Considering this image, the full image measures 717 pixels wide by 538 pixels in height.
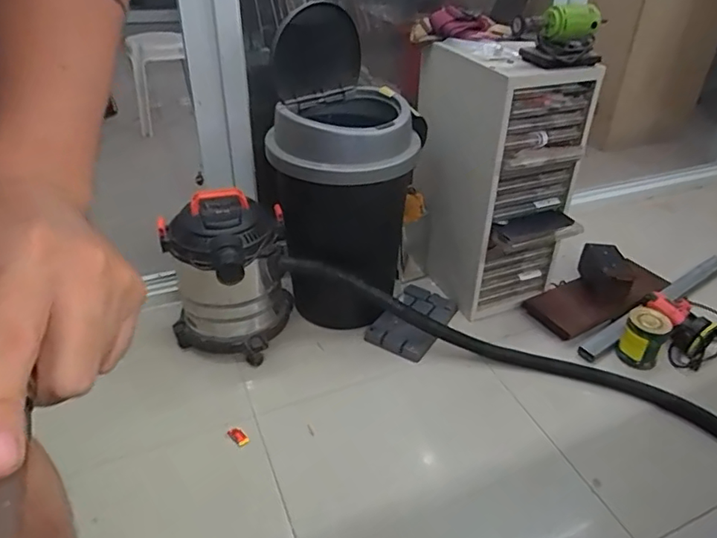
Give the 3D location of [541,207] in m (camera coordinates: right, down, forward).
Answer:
(0.490, -0.165, 1.413)

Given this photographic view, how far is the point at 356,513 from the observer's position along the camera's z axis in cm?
132.9

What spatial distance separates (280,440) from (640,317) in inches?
39.12

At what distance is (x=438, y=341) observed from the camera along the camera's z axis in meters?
1.424

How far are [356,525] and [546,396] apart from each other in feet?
1.841

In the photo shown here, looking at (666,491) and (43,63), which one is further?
(666,491)

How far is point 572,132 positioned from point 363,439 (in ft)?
3.079

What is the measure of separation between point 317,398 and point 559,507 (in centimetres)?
64.3

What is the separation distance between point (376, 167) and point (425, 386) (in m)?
0.580

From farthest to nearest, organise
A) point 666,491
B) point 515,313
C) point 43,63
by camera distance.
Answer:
point 515,313
point 666,491
point 43,63

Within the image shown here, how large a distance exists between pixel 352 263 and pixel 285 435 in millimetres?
486

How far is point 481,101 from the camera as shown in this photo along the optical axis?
123.7 cm

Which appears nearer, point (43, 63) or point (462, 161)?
point (43, 63)

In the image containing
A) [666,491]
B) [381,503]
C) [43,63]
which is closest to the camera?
[43,63]

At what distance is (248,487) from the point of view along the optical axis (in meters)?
1.132

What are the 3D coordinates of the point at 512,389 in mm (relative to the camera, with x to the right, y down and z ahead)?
(386, 302, 1336)

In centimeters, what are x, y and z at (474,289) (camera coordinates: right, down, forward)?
(32.4, 5.8, 148.4)

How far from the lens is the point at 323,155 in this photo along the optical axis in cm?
118.3

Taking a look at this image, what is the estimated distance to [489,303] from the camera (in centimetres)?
158.5

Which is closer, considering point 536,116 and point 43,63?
point 43,63

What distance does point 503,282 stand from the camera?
1.556 meters

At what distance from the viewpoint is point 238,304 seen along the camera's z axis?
4.505 ft

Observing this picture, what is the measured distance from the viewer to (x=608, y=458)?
47.55 inches
